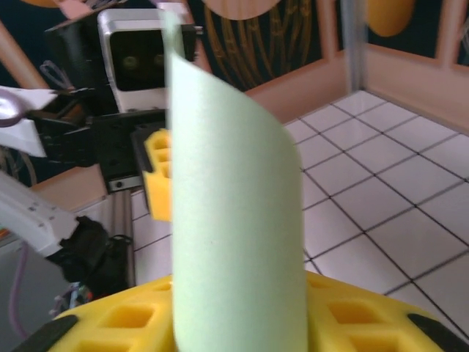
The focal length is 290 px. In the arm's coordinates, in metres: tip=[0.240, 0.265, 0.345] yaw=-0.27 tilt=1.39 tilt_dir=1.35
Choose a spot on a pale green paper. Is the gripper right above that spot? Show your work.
Pale green paper: pixel (239, 276)
Where the gripper would land: (240, 285)
Error right in the image: about 0.009 m
Error up in the image: about -0.022 m (as if seen from straight overhead; perspective puts the point's pixel above the landing spot)
Image right, in the arm's axes = (cos(yaw), sin(yaw)) = (cos(-0.27), sin(-0.27)) = (0.964, -0.267)
Image up, in the arm's axes = (-sin(yaw), cos(yaw)) = (0.267, 0.964)
Move = error right * image right + error up * image up = 0.009 * (0.964, -0.267) + (-0.022) * (0.267, 0.964) = (0.003, -0.024) m
New position = tip + move = (0.240, 0.265) + (0.003, -0.024) = (0.243, 0.241) m
Distance to move = sqrt(0.003^2 + (-0.024)^2) = 0.024 m
Lined up (within 0.02 m)? 0.024 >= 0.02, so no
